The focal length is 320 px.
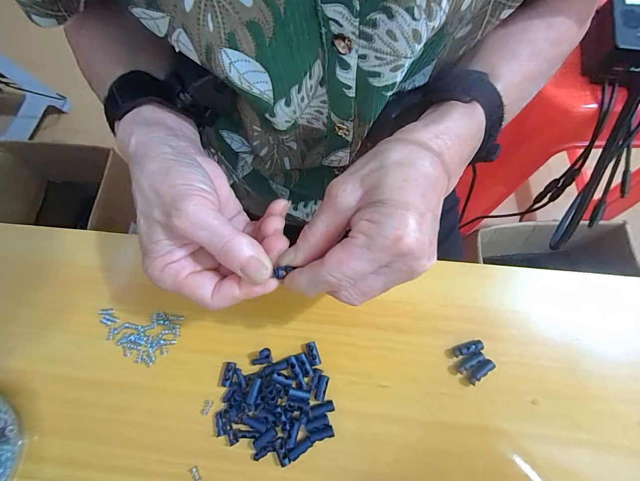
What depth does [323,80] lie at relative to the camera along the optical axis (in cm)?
22.2

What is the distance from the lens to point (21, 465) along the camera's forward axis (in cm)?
24.4

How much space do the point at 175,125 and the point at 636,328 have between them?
0.385 meters

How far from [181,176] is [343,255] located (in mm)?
108

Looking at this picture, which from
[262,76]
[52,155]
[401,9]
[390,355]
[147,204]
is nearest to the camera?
[401,9]

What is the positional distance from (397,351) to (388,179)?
0.154m

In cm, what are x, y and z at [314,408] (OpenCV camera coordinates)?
(-0.4, 12.8, 24.3)

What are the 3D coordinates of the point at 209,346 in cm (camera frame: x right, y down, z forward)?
(-9.2, 8.8, 26.6)

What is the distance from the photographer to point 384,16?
0.169m

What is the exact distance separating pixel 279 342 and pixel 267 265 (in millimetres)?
105

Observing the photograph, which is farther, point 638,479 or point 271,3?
point 638,479

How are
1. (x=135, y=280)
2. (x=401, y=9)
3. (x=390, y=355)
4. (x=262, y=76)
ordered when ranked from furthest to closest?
1. (x=135, y=280)
2. (x=390, y=355)
3. (x=262, y=76)
4. (x=401, y=9)

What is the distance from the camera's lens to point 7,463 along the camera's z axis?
0.233 metres

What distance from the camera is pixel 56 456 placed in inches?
9.82

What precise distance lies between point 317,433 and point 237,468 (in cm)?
6.5

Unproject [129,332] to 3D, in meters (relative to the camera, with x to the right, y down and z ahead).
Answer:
(-0.161, 0.077, 0.269)

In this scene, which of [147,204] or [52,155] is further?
[52,155]

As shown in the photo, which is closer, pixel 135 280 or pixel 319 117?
pixel 319 117

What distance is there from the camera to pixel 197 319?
27.3cm

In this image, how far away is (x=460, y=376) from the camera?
248 mm

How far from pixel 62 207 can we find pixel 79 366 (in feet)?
2.191

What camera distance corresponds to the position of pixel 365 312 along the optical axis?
0.263m

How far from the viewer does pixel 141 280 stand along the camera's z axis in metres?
0.285
